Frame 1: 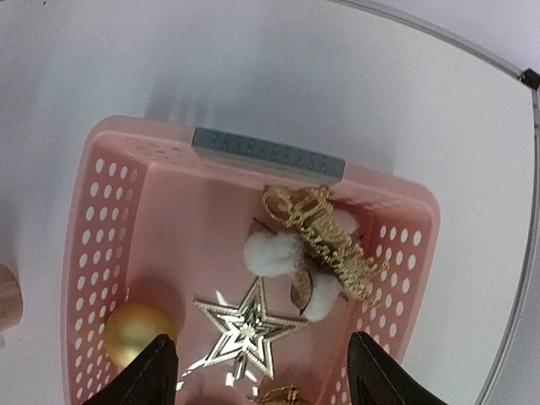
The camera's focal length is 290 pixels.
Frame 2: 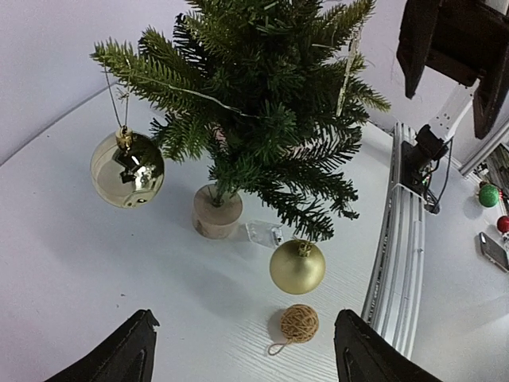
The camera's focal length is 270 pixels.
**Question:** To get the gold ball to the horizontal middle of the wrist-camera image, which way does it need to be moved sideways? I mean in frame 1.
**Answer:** right

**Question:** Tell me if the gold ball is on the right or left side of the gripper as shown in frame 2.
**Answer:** left

